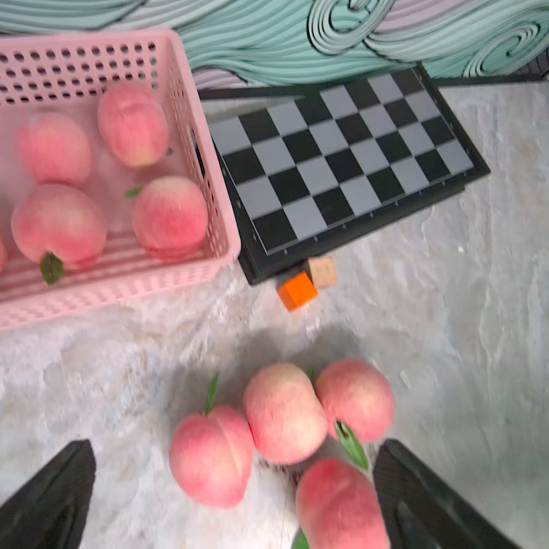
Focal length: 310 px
Where do I need to move, side to side and up and down, to be pointing at the chessboard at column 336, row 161? Answer: 13.0 cm to the right / 3.9 cm up
Left or right: which way must the jaws travel to line up with the peach at column 281, row 405? Answer: right
How far must you still advance to be level with the small orange cube at column 296, row 292? Answer: 23.6 cm
At what distance from the camera does the tan cube at column 320, row 266 appear? Answer: 34.9 cm
